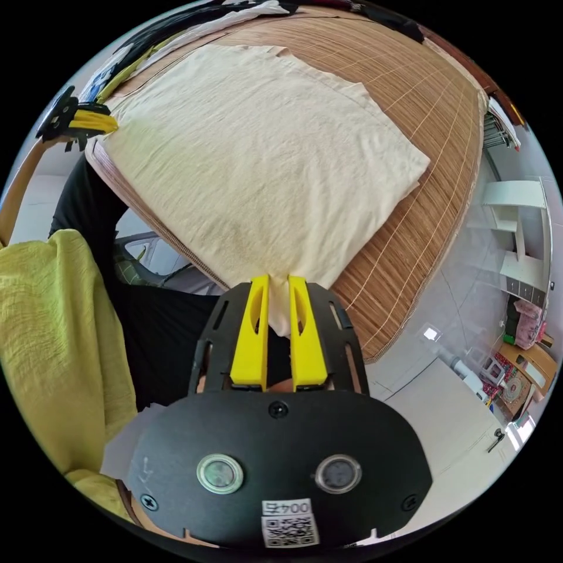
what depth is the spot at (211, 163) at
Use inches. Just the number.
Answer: 6.4
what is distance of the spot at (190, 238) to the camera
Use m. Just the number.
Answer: 0.174
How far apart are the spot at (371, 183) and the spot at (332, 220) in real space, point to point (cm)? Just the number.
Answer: 9.3
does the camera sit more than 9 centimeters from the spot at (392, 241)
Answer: Yes
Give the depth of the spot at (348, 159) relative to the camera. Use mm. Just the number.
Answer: 182
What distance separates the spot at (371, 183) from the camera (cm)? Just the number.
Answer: 18.6
